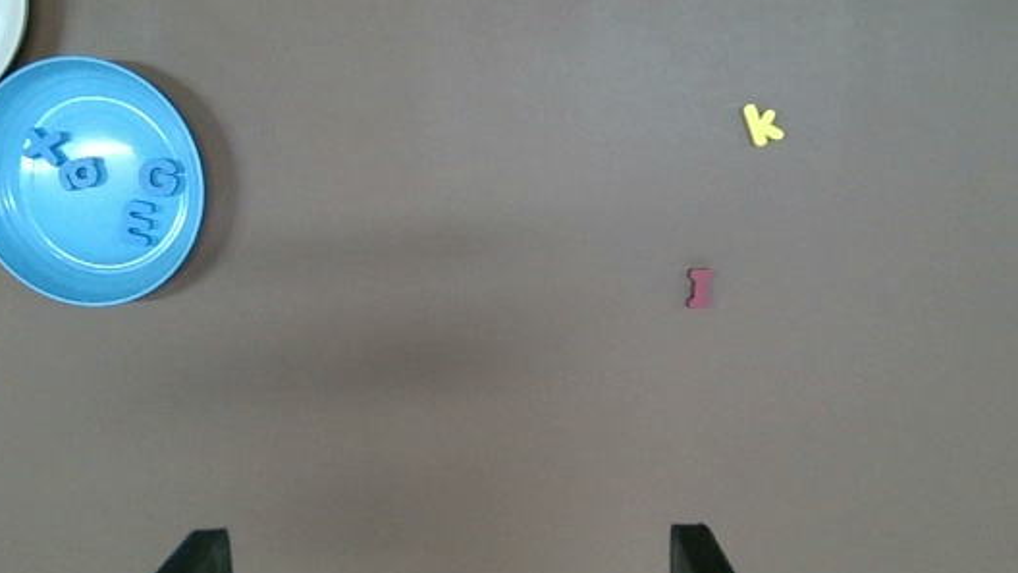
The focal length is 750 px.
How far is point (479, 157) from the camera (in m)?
0.59
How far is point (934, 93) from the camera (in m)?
0.56
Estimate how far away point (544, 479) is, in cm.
63.3
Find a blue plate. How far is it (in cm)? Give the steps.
Position in the image: (80, 166)
Edges: (27, 68), (141, 296)
Span in pixels = sqrt((141 - 27)**2 + (296 - 68)**2) = 255 px
Actual span ~ 19.9 cm
Depth = focal length * actual span / span in pixels = 750 * 19.9 / 255 = 58.5 cm
